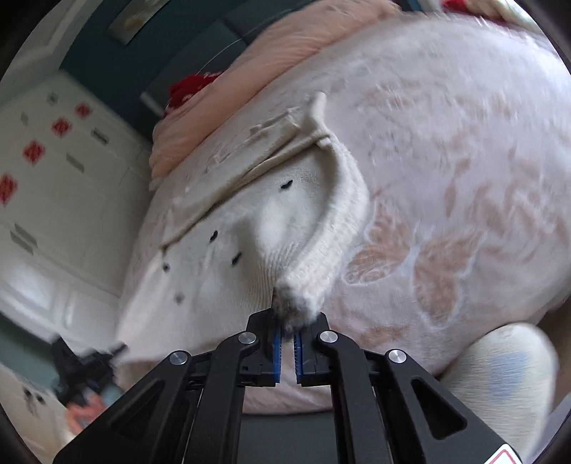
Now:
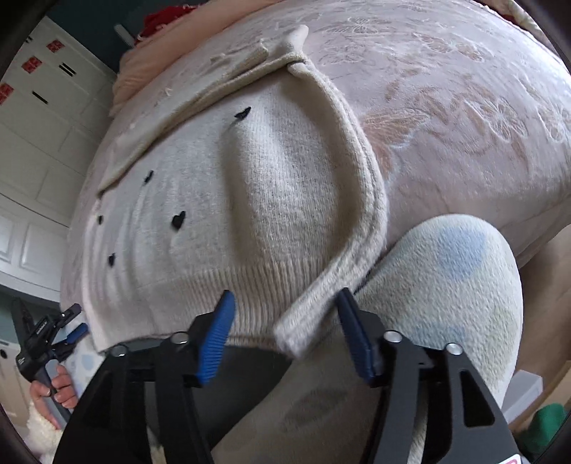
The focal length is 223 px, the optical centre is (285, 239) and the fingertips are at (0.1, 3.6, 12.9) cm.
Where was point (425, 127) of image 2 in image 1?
[483, 246]
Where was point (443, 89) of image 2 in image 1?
[493, 183]
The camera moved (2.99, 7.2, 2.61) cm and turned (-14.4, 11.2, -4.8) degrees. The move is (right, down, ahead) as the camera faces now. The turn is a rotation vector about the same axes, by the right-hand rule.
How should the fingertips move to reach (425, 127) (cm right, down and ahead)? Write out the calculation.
Same point in image 1: (483, 246)
Lens distortion: too large to triangulate
Depth ≈ 13.9 cm
Right of the camera ≈ 11.5 cm
Down from the camera ≈ -9.2 cm
From the fingertips = (right, down, depth) − fingertips = (11.5, -9.2, 13.9) − (0.1, 3.6, 12.9) = (11.4, -12.8, 1.0) cm
Between the fingers? no
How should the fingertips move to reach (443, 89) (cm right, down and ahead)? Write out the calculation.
Same point in image 1: (493, 183)
Lens distortion: too large to triangulate
Depth ≈ 14.3 cm
Right of the camera ≈ 16.1 cm
Down from the camera ≈ -15.4 cm
From the fingertips = (right, down, depth) − fingertips = (16.1, -15.4, 14.3) − (0.1, 3.6, 12.9) = (16.0, -19.0, 1.4) cm
Between the fingers? no
